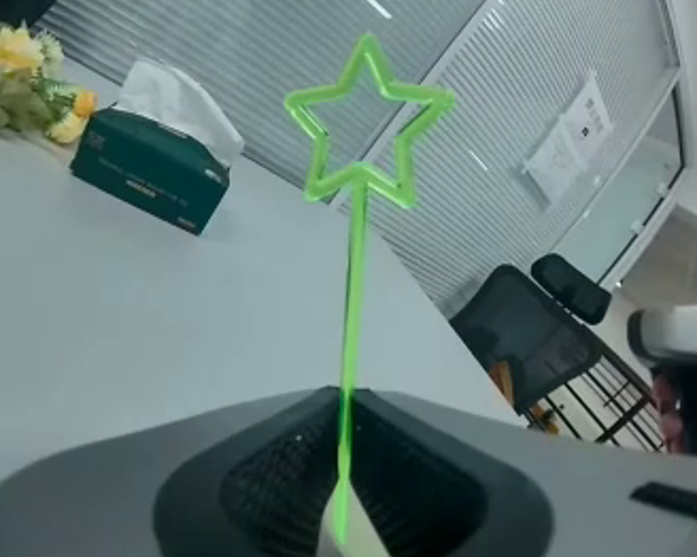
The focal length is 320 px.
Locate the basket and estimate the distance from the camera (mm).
not in this picture
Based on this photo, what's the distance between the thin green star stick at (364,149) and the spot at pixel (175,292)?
about 699 millimetres
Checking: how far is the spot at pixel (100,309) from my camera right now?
about 194 millimetres
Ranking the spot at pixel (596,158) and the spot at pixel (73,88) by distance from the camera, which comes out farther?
the spot at pixel (596,158)
